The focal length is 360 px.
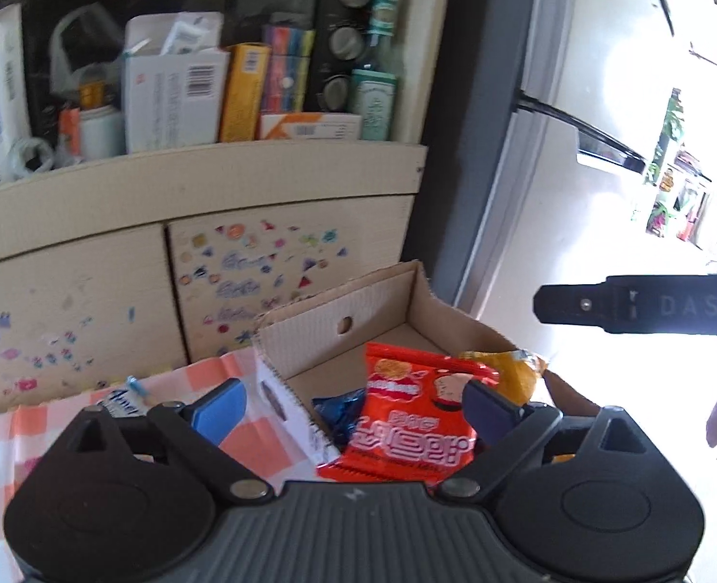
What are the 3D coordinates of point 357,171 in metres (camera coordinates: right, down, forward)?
(-0.001, -0.116, 0.334)

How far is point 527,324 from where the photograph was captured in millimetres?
530

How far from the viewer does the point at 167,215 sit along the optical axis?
253mm

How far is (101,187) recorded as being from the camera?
209 millimetres

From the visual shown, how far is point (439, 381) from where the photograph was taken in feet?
0.709

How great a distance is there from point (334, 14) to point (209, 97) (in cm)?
18.8

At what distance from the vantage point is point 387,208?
0.382m

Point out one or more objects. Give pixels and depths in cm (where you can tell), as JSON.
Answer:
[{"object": "checked tabletop", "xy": [63, 421]}, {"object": "blue wrapper", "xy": [337, 408], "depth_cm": 25.4}, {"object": "red snack packet", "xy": [407, 423], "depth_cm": 19.5}, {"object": "open cardboard box", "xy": [388, 307], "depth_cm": 37.2}, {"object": "sticker-covered cabinet", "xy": [287, 260], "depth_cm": 34.7}]

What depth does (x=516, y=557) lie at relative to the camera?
41 millimetres

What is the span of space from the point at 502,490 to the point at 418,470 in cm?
12.6

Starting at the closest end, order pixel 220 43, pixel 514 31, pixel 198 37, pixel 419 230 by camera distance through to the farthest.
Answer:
pixel 198 37 → pixel 220 43 → pixel 514 31 → pixel 419 230

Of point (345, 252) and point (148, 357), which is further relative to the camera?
point (345, 252)

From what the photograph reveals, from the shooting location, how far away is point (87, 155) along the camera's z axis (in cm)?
20.5

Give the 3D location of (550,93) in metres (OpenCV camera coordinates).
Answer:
(0.191, -0.197, 0.279)

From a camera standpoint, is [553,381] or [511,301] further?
[511,301]

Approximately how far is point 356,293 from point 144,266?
19.0 cm

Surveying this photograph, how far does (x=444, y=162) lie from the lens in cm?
44.1

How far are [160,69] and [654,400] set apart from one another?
116.7cm
